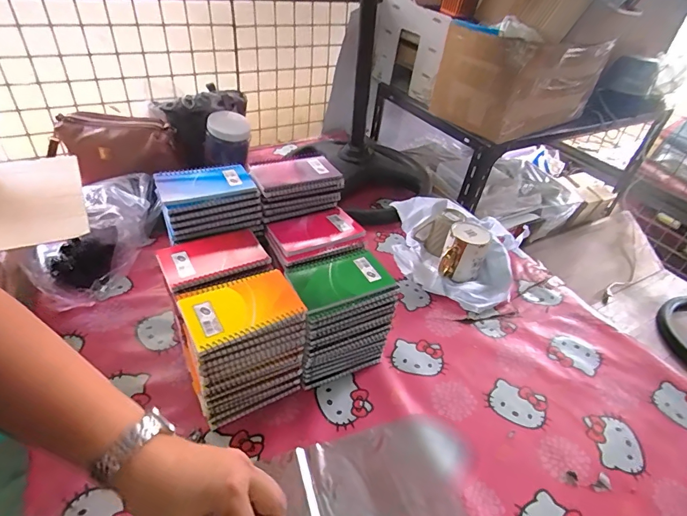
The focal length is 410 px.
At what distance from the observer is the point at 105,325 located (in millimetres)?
641

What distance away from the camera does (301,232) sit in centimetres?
63.6

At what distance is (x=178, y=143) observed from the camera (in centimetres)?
96.2

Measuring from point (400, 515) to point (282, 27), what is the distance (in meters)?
1.08

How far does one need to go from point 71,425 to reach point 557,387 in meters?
0.63

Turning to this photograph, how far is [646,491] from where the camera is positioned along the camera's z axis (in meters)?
0.52

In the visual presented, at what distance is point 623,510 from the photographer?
49.8cm

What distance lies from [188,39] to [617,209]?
1615mm

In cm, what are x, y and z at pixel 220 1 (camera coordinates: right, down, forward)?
(-28.3, -59.0, 93.7)

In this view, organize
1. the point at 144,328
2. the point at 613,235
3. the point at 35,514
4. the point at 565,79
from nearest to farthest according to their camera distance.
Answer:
the point at 35,514, the point at 144,328, the point at 565,79, the point at 613,235

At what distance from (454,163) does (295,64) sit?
567 mm

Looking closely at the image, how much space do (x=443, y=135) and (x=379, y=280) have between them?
1.04 m

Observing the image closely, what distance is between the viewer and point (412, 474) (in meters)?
0.51

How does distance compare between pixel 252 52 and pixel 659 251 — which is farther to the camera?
pixel 659 251

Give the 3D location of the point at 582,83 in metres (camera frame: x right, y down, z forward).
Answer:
(0.588, -0.429, 1.001)

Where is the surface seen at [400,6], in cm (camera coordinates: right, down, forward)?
(14.6, -64.2, 103.7)

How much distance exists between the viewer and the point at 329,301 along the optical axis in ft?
1.70

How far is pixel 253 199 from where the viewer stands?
1.982ft

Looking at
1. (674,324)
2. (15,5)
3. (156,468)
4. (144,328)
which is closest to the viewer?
(156,468)

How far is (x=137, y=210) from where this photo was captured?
2.385 feet

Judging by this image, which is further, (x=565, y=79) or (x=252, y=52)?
(x=252, y=52)

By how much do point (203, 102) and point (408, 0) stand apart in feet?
1.84

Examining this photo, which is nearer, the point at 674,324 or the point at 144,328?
the point at 144,328
